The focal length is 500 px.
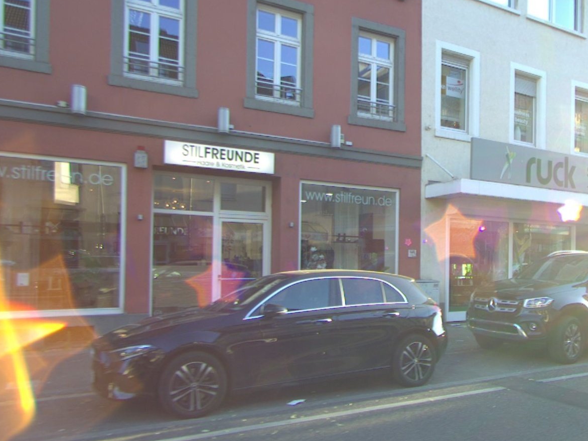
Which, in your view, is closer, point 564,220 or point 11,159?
point 11,159

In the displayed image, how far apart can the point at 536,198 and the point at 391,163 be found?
3969 mm

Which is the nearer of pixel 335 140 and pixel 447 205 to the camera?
pixel 335 140

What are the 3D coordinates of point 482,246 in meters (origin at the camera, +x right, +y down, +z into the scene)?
(4.88, 0.65, 12.35)

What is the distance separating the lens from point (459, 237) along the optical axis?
11905mm

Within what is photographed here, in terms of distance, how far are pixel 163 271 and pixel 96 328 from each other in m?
3.62

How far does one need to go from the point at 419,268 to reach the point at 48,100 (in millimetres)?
7878

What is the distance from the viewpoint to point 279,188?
1013 centimetres

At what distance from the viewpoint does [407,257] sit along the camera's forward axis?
1117 cm

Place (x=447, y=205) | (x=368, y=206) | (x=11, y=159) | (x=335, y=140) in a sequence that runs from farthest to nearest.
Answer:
(x=368, y=206)
(x=447, y=205)
(x=335, y=140)
(x=11, y=159)

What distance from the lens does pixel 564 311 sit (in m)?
7.23

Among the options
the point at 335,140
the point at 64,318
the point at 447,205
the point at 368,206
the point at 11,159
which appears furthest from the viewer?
the point at 368,206

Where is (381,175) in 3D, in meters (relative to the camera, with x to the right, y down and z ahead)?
(1.97, -0.96, 11.01)

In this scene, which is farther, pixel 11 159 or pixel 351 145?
pixel 351 145

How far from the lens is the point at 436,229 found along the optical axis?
37.7 feet

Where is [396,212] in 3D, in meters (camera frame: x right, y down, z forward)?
(2.35, -0.19, 11.15)

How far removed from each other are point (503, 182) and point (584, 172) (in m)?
2.98

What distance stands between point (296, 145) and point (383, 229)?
297 cm

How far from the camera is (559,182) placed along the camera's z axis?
37.7 ft

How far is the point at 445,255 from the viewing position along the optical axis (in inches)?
454

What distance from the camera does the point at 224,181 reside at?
11.5m

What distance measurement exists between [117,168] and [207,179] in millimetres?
2501

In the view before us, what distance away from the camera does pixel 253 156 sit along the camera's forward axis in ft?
32.2
